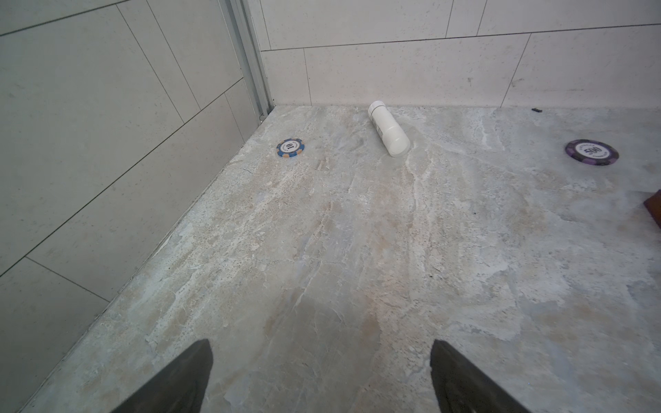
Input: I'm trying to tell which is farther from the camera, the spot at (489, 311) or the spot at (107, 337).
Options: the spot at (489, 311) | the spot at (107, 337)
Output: the spot at (107, 337)
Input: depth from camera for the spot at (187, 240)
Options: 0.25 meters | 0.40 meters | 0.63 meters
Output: 0.25 meters
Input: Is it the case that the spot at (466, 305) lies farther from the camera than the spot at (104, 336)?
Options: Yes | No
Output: No
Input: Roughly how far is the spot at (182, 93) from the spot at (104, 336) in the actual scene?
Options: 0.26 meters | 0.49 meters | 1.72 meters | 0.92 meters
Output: 0.26 meters
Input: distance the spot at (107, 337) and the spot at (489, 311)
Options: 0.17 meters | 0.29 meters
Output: 0.29 meters
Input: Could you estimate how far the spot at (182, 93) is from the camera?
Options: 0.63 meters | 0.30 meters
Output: 0.30 meters
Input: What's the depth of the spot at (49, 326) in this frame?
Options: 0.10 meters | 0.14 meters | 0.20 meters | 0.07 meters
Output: 0.20 meters
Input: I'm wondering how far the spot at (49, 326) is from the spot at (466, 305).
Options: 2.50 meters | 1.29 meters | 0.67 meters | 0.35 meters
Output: 0.35 meters
